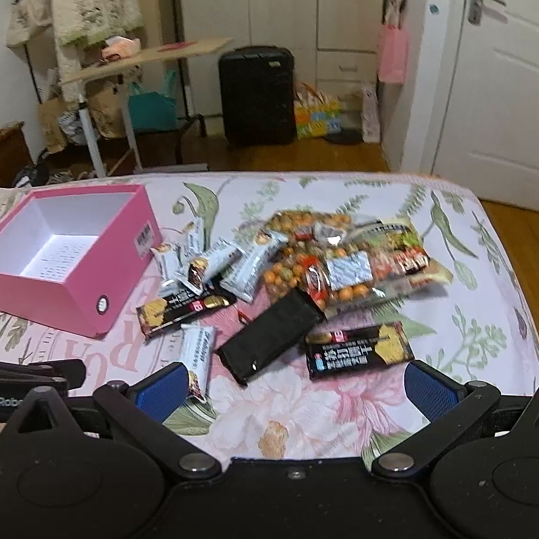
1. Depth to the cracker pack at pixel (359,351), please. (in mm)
Around 358 millimetres.
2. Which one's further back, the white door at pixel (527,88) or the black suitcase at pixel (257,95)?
The black suitcase.
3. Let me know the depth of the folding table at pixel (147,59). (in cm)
Around 81.4 centimetres.
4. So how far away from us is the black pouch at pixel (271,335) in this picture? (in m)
Around 0.358 metres.
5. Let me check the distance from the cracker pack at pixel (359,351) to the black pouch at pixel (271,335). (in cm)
Around 9.7 centimetres.
